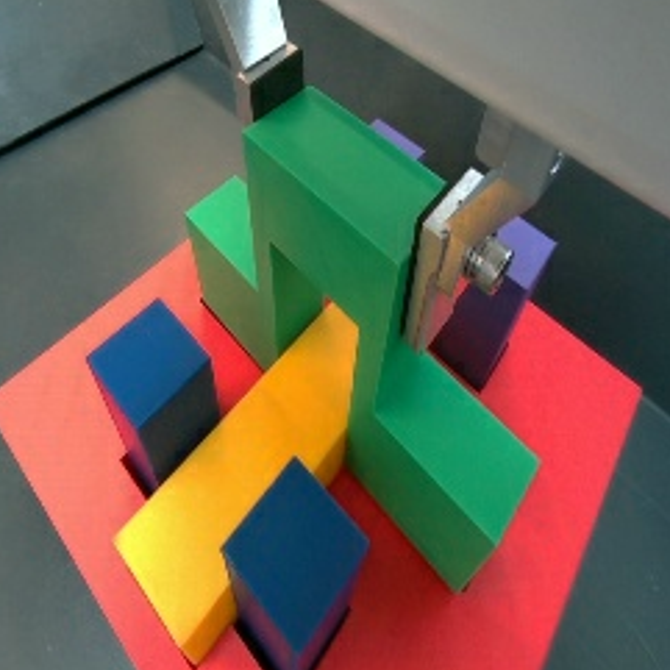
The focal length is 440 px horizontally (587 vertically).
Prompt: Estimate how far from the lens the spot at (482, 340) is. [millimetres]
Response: 204 mm.

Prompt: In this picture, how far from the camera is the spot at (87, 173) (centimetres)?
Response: 34.6 cm.

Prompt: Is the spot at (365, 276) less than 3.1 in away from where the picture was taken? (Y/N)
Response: N.

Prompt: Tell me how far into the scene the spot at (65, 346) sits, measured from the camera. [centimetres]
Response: 20.8 cm.

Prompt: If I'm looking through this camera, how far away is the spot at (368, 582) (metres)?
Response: 0.171 m.

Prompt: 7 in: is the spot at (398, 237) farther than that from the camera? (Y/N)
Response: N.

